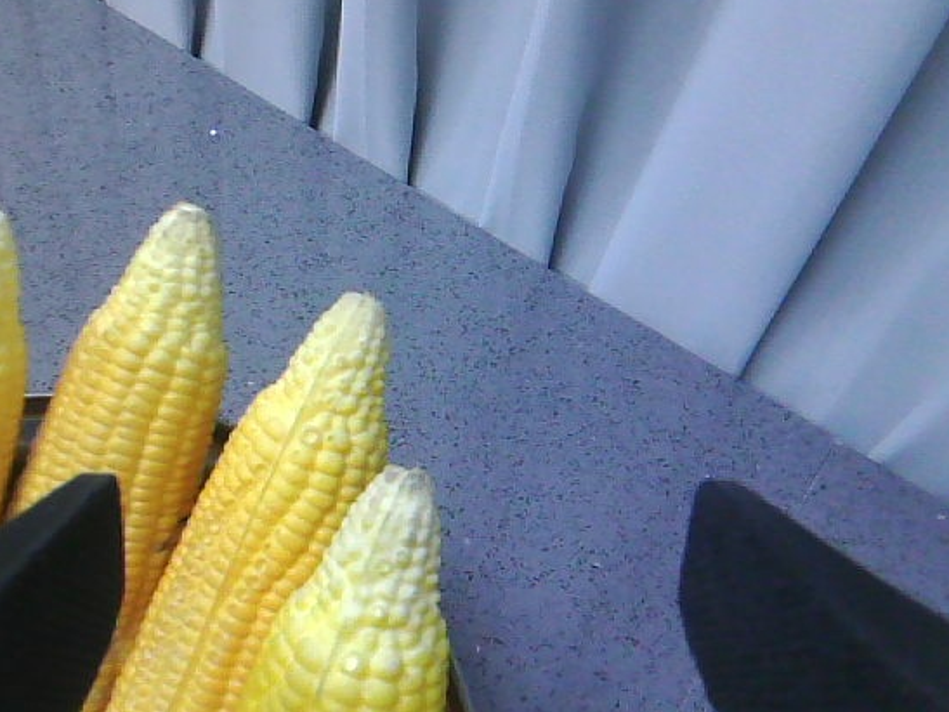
Compute the lateral displacement of the corn cob at (302, 455) from the center of the fingertips. (Unit: millimeters) Roughly is fine.
=> 26mm to the left or so.
